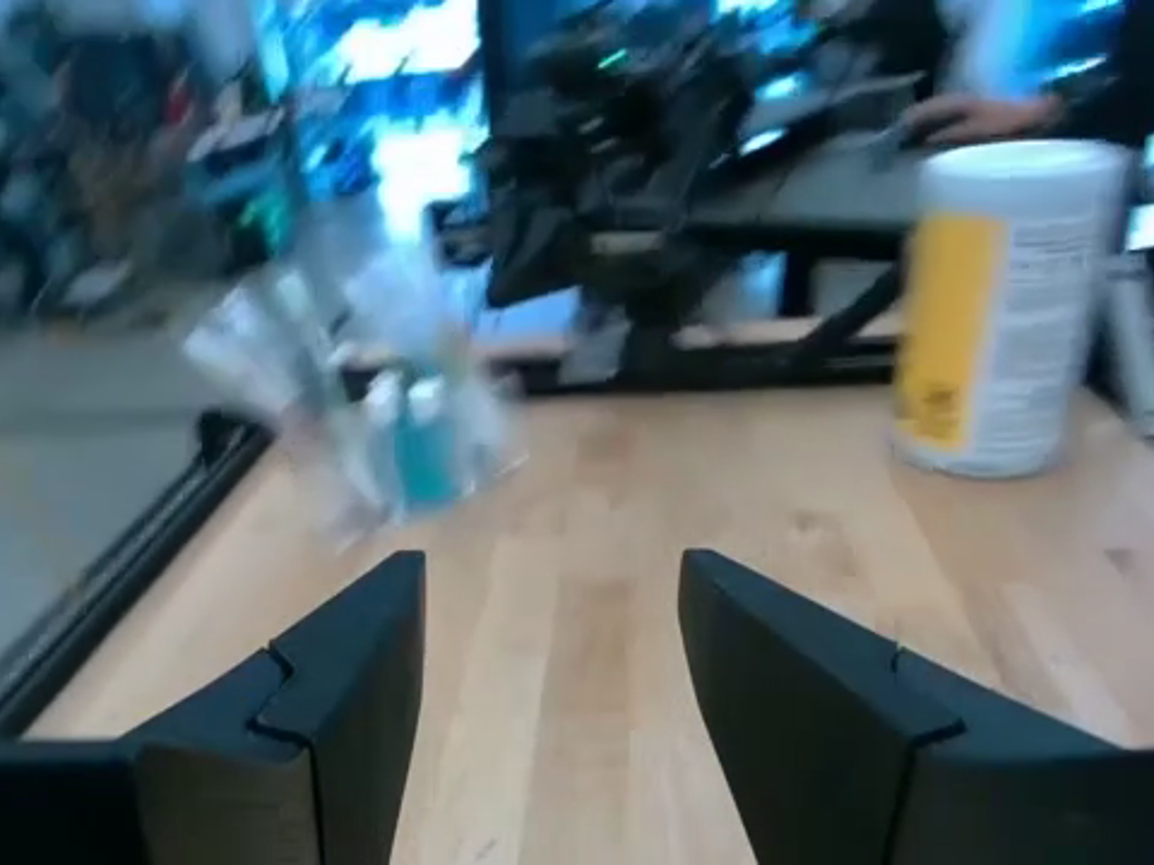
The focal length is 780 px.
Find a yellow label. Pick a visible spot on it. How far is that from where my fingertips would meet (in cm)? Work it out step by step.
Where the fingertips would meet: pixel (549, 576), depth ≈ 11.0 cm
Yellow label: pixel (955, 243), depth ≈ 49.8 cm
Ahead = object depth − fingertip depth = 49.8 − 11.0 = 38.8 cm
Right of the fingertips ≈ 29.8 cm
Down from the fingertips ≈ -14.6 cm
Distance = √(ahead² + right² + down²) = √(38.8² + 29.8² + (-14.6)²) = 51.1 cm
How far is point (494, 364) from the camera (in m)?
0.819
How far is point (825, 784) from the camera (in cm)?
7.0
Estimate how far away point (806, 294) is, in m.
1.365
